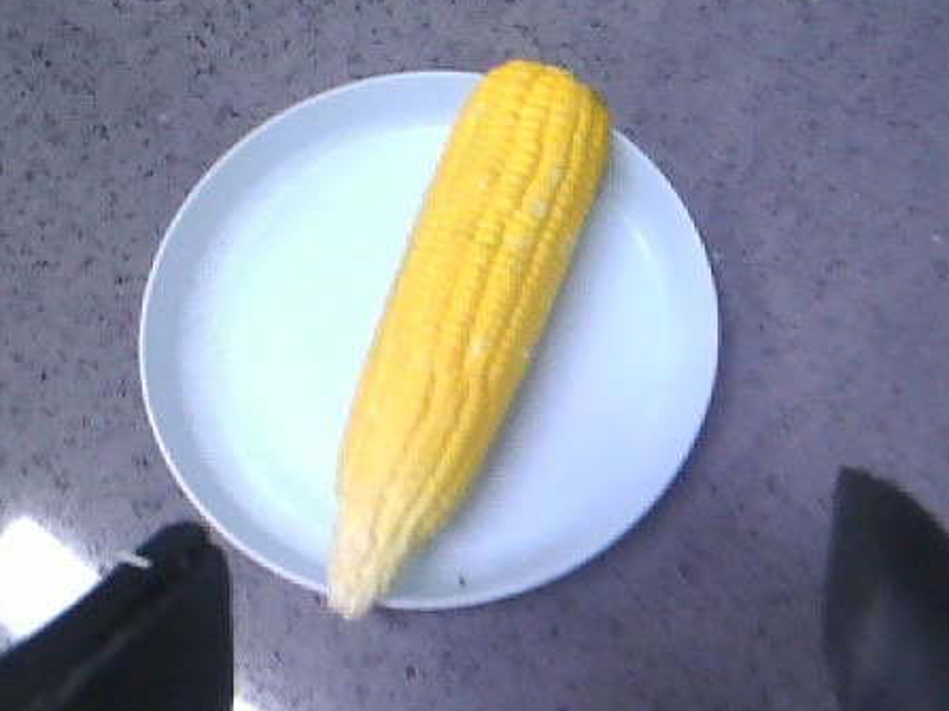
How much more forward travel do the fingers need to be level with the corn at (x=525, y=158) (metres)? 0.213
